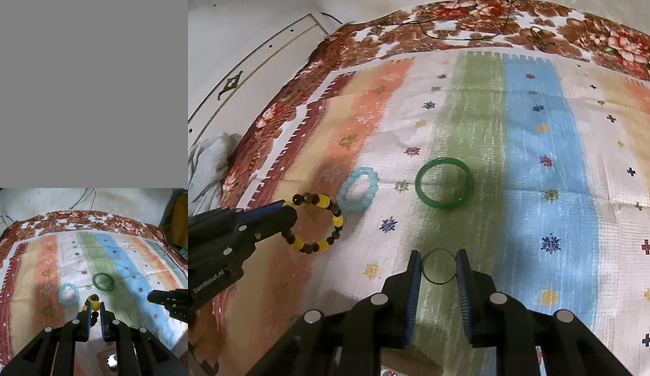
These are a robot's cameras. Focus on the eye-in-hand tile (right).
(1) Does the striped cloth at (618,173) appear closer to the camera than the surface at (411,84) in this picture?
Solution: yes
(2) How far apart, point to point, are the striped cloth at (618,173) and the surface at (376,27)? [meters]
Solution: Roughly 0.934 meters.
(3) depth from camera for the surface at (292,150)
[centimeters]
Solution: I'd say 42.9 centimeters.
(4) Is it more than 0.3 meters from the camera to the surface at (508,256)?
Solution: no
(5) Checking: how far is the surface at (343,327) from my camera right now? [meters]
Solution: Approximately 0.065 meters.
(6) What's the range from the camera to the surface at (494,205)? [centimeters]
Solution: It's 24.2 centimeters away.
